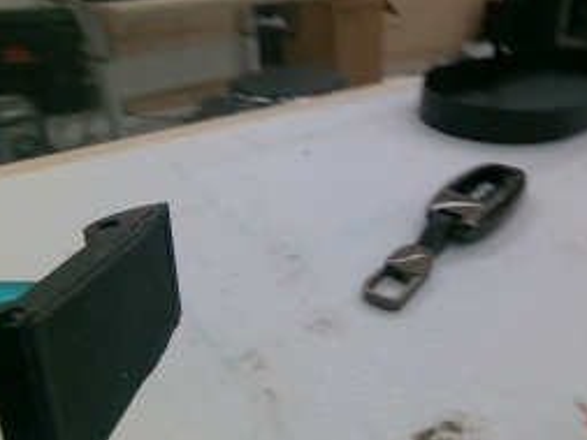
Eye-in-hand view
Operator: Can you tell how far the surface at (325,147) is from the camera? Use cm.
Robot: The surface at (325,147) sits about 39.5 cm away.
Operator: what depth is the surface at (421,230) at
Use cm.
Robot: 27.8 cm, roughly.
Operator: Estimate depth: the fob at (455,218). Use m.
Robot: 0.255 m, roughly.
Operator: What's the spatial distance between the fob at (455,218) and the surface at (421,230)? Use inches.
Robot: Around 1.1 in.
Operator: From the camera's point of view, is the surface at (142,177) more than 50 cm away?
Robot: No.
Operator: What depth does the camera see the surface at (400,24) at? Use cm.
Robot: The surface at (400,24) sits about 283.9 cm away.
